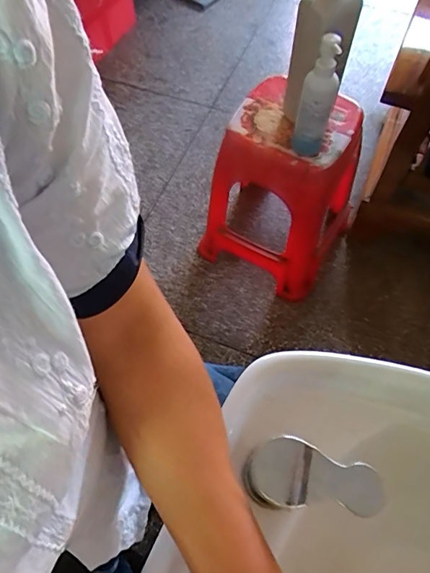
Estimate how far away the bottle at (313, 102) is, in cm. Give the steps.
Edge pixels: (334, 33), (303, 156)
Actual size ≈ 25.1 cm
Apparent size = √((334 − 303)² + (156 − 33)²) = 127 px
Focal length ≈ 430 px
Distance from the camera = focal length × actual size ÷ apparent size = 430 × 25.1 ÷ 127 = 85.0 cm
